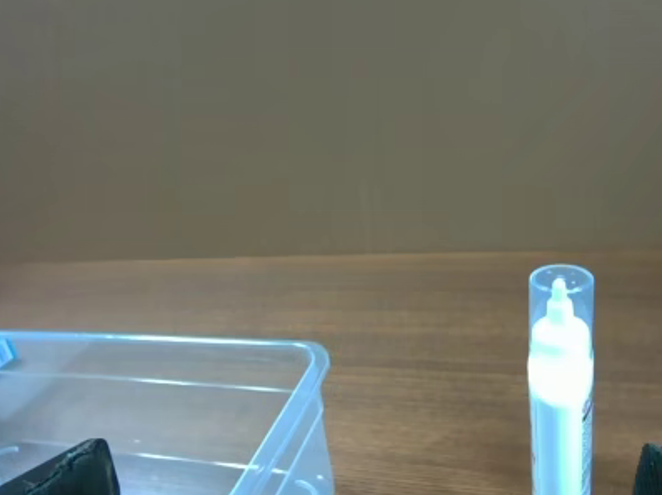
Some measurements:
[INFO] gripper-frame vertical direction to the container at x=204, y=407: down
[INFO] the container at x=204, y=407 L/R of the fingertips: left
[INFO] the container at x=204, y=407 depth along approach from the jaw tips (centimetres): 20.4
